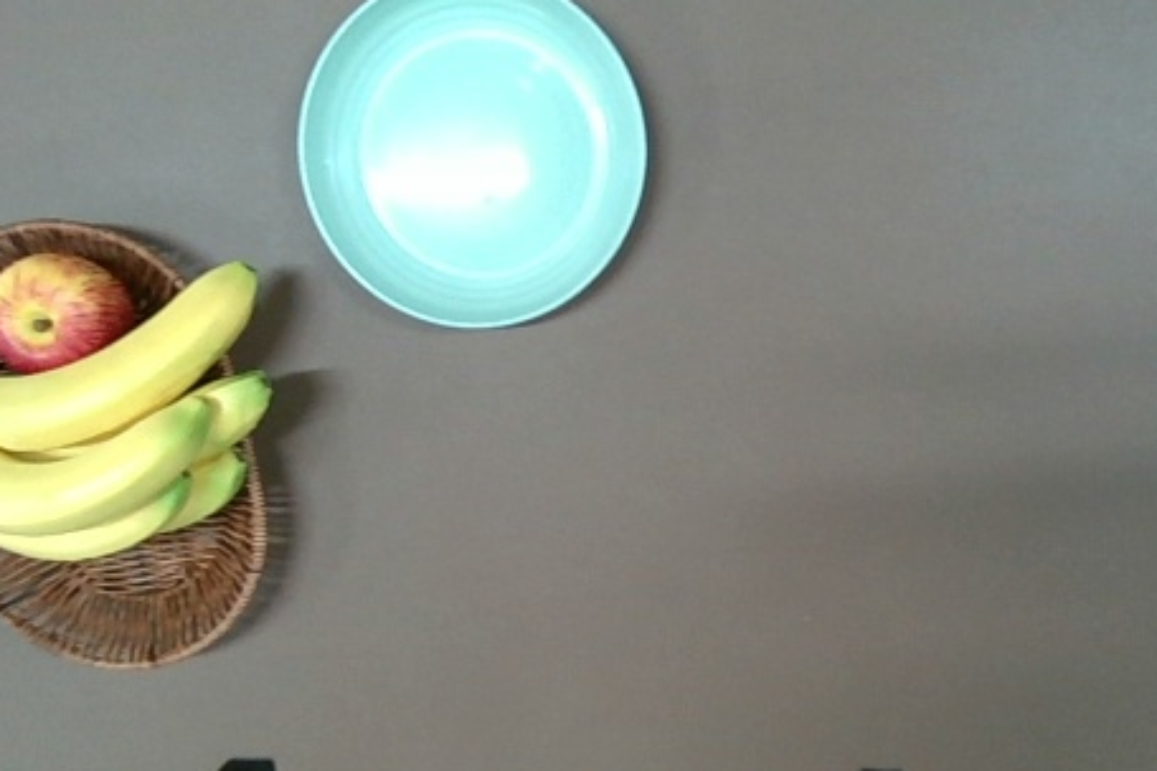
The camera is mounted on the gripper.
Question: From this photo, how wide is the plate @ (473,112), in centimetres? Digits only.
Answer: 19.7

